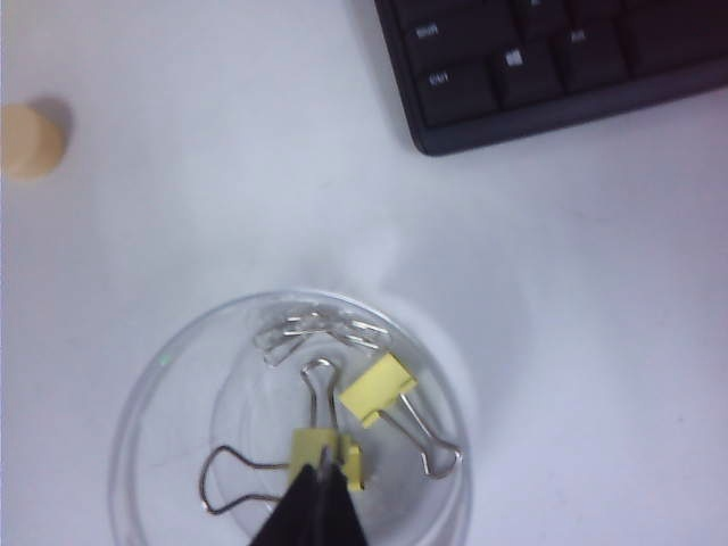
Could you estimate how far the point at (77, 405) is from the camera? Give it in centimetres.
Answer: 21.1 cm
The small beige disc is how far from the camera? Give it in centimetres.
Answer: 22.5 cm
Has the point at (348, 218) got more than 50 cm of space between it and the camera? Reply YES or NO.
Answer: NO
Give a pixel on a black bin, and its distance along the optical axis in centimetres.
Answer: black bin not visible
